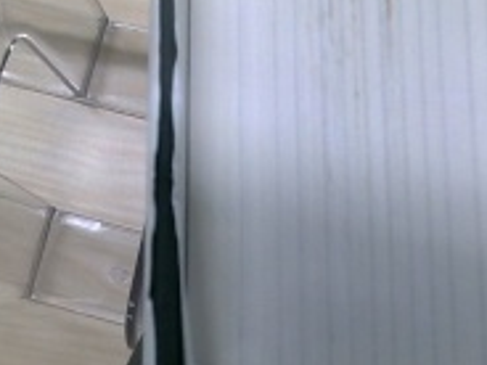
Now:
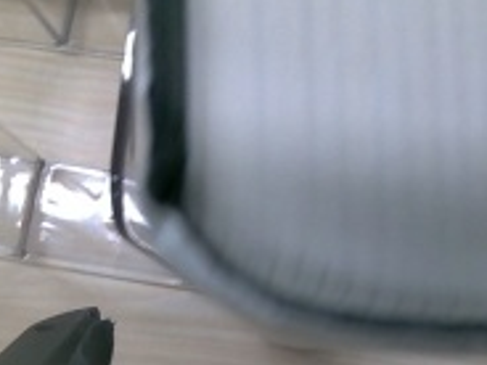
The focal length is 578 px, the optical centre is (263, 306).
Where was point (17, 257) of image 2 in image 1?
[25, 296]
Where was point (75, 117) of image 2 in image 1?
[88, 163]
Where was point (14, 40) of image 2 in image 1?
[33, 84]
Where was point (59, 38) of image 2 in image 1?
[78, 92]
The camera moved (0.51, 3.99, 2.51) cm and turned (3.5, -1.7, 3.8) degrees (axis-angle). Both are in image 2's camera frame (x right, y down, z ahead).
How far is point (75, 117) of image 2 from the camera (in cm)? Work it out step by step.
Same point in image 1: (88, 163)
Lens distortion: small
Without the rotation = (88, 163) rotated by (-3.5, 1.7, -3.8) degrees = (101, 212)
Shift in y = 212 − 117 = 95 px
Pixels from centre = 212 − 306 = -94 px
Depth = (focal length × move down − pixels from centre × move ahead) / shift = (578 × 3.99 − (-94) × 2.51) / 95 = (2306.22 − (-235.94)) / 95 = 2542.16 / 95 = 26.8 cm
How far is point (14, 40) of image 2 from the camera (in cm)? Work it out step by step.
Same point in image 1: (33, 84)
Lens distortion: small
Without the rotation = (33, 84) rotated by (-3.5, 1.7, -3.8) degrees = (44, 140)
Shift in y = 140 − 40 = 100 px
Pixels from centre = 140 − 306 = -166 px
Depth = (focal length × move down − pixels from centre × move ahead) / shift = (578 × 3.99 − (-166) × 2.51) / 100 = (2306.22 − (-416.66)) / 100 = 2722.88 / 100 = 27.2 cm
